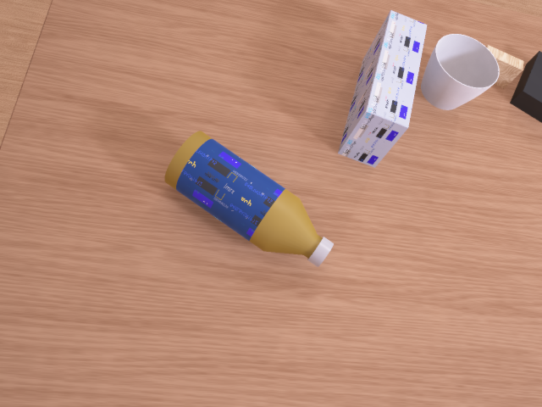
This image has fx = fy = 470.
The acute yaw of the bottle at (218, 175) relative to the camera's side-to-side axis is 33 deg.
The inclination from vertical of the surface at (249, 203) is 62 deg.
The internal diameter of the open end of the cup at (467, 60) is 9.0 centimetres.
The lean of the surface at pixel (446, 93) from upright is 12 deg.
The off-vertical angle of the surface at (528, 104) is 0 deg.
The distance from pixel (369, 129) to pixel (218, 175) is 18.8 centimetres.
